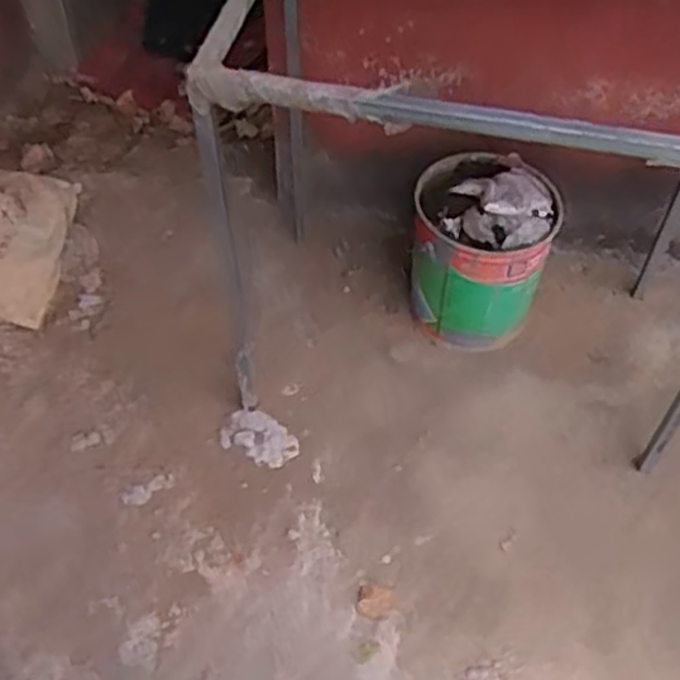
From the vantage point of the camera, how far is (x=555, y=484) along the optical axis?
1612 mm

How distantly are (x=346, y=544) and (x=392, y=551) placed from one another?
87 millimetres

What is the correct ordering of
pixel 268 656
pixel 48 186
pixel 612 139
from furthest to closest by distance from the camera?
pixel 48 186, pixel 268 656, pixel 612 139

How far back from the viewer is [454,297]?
5.674 feet

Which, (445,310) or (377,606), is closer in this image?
(377,606)

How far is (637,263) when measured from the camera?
1.956 meters

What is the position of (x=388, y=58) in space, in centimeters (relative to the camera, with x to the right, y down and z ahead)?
(10.7, -61.8, 178.4)

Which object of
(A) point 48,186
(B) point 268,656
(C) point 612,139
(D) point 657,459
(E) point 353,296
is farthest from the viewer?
(A) point 48,186

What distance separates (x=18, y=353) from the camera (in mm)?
1848

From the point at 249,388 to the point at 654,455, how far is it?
2.666 ft

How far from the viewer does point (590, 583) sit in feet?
4.871

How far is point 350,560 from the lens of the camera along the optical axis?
1.537 meters

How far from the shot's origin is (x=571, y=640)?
1429 mm

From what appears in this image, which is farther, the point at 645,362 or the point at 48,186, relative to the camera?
the point at 48,186

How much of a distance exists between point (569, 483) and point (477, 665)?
1.310 feet

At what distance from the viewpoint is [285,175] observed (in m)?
2.148

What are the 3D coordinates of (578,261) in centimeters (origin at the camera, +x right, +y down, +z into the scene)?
(61.0, -20.2, 206.4)

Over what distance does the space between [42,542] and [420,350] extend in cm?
85.1

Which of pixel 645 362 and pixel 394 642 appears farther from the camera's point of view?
pixel 645 362

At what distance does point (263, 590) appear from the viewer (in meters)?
1.509

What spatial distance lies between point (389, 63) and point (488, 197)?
377 millimetres

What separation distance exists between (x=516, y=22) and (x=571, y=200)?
1.723 feet

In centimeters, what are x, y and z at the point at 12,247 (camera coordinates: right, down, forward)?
(-76.6, -21.9, 198.1)
